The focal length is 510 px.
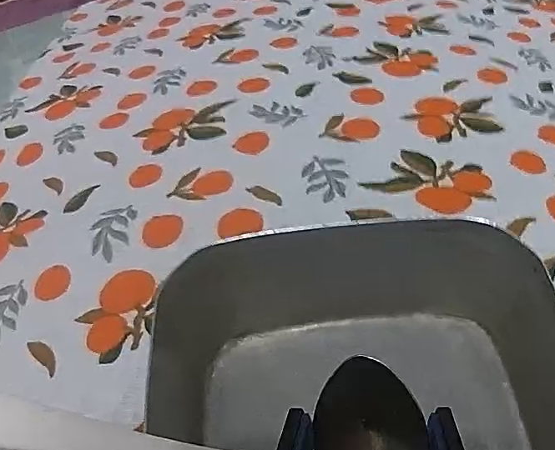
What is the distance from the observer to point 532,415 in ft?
0.503

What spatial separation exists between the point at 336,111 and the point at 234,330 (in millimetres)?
166

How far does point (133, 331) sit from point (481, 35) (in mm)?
342

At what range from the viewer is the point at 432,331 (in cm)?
19.0

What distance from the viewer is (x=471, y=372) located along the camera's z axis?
0.579 ft

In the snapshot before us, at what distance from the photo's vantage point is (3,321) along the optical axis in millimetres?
227

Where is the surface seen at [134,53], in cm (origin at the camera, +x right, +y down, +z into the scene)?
(-12.4, -14.5, 40.7)

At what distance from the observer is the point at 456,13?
41.0cm

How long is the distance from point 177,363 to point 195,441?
0.028m

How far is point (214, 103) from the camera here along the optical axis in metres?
0.331

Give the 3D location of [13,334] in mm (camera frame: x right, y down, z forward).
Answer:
(-129, 47, 220)

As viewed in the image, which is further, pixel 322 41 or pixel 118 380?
pixel 322 41

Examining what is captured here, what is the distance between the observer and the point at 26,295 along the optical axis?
23.6cm

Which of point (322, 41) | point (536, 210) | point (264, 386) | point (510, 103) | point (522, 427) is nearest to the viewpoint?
point (522, 427)

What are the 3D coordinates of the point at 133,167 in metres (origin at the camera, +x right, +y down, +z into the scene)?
(-0.085, -0.035, 0.293)

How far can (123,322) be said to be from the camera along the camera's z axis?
0.217m

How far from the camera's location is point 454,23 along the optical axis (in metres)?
0.395

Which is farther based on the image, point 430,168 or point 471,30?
point 471,30

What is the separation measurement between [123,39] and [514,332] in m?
0.409

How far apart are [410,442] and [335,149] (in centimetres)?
19.3

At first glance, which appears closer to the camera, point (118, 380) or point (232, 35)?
point (118, 380)

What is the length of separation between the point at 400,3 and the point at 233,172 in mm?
265

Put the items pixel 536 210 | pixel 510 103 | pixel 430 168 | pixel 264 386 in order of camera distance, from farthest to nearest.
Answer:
1. pixel 510 103
2. pixel 430 168
3. pixel 536 210
4. pixel 264 386
